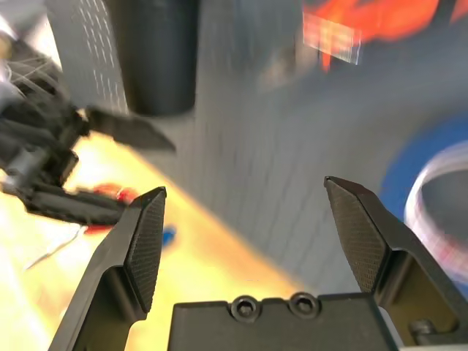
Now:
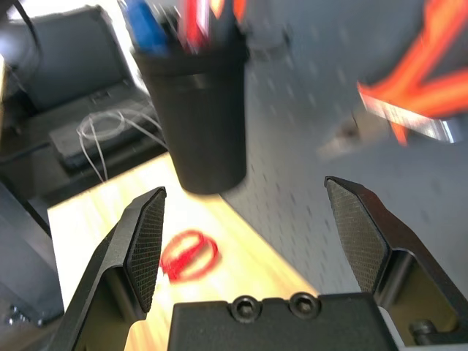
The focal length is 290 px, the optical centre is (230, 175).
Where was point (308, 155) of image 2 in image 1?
[236, 104]
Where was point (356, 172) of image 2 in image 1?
[276, 117]
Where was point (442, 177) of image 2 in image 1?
[339, 116]
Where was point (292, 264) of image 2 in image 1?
[206, 214]
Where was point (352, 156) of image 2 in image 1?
[275, 103]
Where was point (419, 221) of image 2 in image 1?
[320, 155]
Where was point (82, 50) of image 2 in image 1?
out of view
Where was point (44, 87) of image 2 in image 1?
out of view
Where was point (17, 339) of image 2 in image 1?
out of view
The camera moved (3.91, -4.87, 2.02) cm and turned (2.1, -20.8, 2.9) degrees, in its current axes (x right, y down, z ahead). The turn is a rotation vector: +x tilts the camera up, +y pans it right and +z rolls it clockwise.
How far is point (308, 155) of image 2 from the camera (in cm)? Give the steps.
In image 1: (236, 104)
Lens distortion: small
With the camera's turn undone = (236, 104) rotated by (-2.1, 20.8, -2.9) degrees = (343, 107)
Disparity in y = 107 − 155 = -48 px
Pixels from centre = 107 − 175 = -68 px
Depth = (focal length × move down − pixels from centre × move ahead) ÷ disparity = (290 × (-4.87) − (-68) × 2.02) ÷ (-48) = (-1412.3 − (-137.36)) ÷ (-48) = -1274.94 ÷ (-48) = 26.6 cm
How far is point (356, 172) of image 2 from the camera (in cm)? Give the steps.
In image 1: (276, 117)
Lens distortion: small
With the camera's turn undone = (276, 117) rotated by (-2.1, 20.8, -2.9) degrees = (392, 116)
Disparity in y = 116 − 172 = -56 px
Pixels from centre = 116 − 175 = -59 px
Depth = (focal length × move down − pixels from centre × move ahead) ÷ disparity = (290 × (-4.87) − (-59) × 2.02) ÷ (-56) = (-1412.3 − (-119.18)) ÷ (-56) = -1293.12 ÷ (-56) = 23.1 cm
